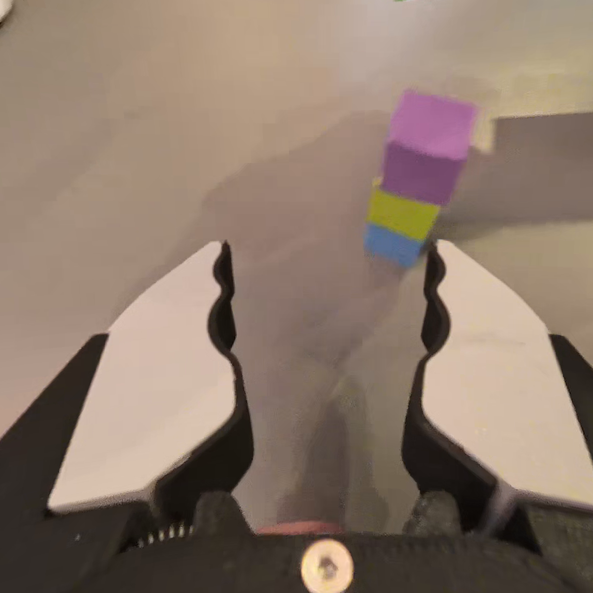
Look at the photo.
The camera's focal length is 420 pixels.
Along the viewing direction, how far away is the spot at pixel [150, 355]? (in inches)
3.4
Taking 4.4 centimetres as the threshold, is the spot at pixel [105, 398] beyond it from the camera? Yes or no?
yes
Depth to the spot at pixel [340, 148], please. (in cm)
22.1
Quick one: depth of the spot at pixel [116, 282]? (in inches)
7.7
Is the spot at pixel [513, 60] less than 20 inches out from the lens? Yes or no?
yes
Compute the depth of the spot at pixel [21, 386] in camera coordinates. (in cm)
17.9
